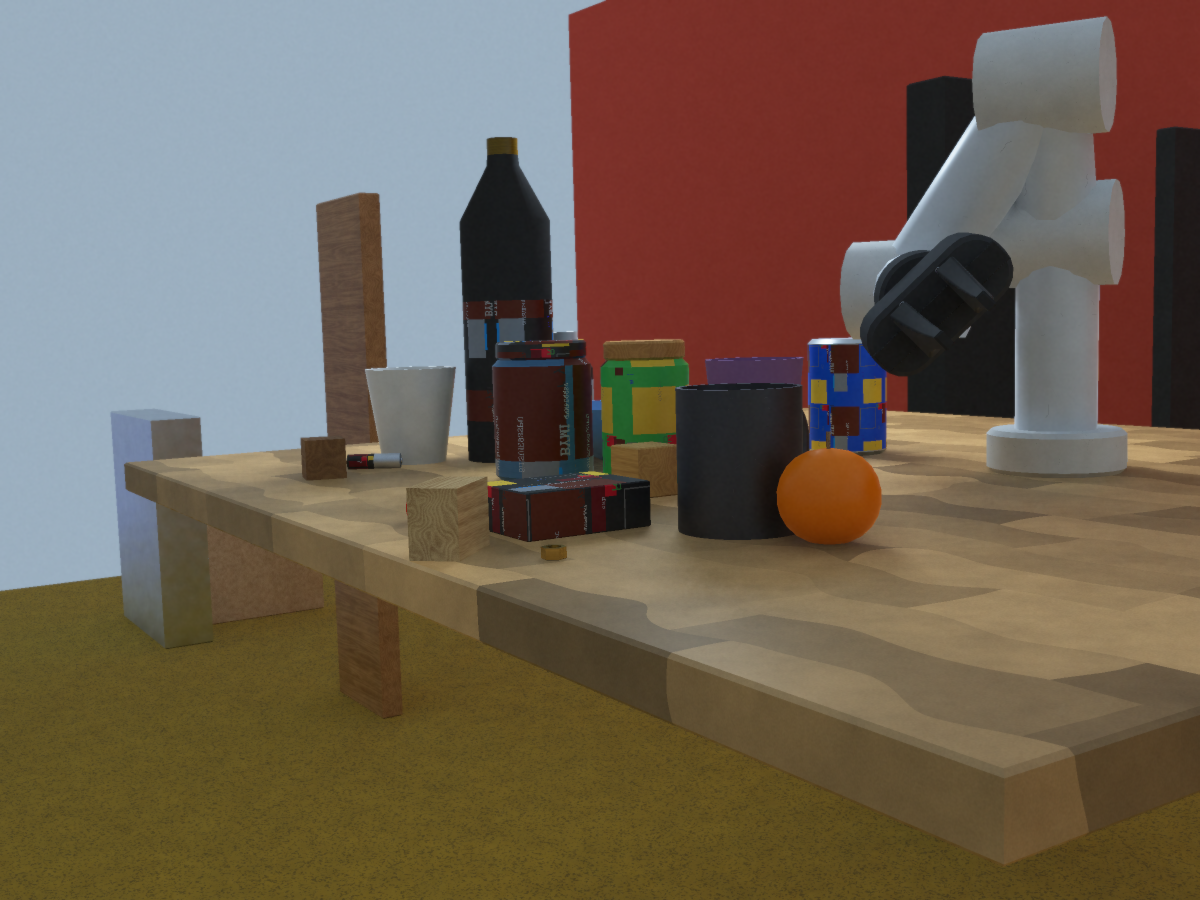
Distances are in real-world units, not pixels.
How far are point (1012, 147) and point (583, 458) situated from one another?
16.33 inches

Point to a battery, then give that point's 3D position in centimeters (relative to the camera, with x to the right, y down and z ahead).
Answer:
[374, 461], at (-21.2, 1.1, 118.8)

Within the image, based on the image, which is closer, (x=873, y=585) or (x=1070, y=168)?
(x=873, y=585)

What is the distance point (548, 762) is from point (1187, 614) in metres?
2.41

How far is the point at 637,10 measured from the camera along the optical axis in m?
5.81

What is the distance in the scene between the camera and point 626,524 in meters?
0.81

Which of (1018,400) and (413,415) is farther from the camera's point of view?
(413,415)

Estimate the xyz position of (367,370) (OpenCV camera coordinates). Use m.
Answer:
(-0.224, -0.077, 1.219)

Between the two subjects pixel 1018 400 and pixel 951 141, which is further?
pixel 951 141

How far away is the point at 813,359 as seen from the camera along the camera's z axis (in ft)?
3.93

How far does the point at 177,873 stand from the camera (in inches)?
91.02

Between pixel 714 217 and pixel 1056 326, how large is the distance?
4.58m

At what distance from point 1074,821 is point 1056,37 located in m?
0.71

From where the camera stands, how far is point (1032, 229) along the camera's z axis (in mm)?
994

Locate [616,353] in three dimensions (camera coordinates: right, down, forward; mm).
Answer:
(13, -76, 1000)

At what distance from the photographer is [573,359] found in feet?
3.42

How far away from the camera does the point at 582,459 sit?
3.445 feet

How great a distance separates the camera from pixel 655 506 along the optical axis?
35.61 inches
